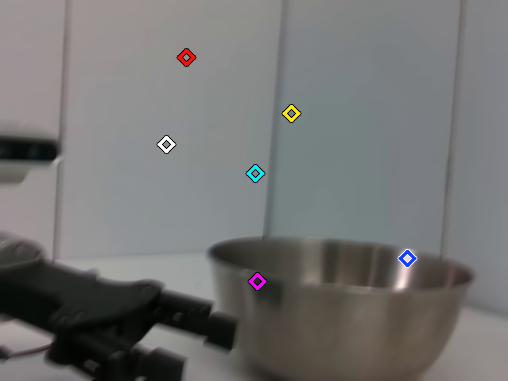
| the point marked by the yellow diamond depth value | 95.1 cm |
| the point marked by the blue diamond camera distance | 44.8 cm |
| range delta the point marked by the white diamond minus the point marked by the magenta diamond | 51.4 cm |
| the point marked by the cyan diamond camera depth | 96.8 cm |
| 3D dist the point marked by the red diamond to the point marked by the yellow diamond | 23.1 cm |
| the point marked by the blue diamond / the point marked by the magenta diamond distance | 18.0 cm |
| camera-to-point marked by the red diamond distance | 85.2 cm |
